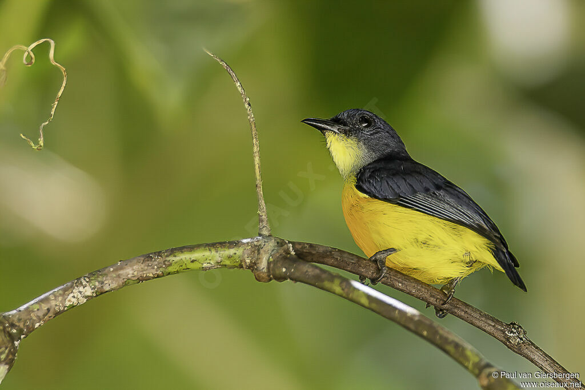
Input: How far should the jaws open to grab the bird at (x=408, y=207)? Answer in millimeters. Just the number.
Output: 40
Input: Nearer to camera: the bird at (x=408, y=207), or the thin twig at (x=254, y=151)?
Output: thin twig
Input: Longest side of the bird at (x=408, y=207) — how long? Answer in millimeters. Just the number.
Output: 84
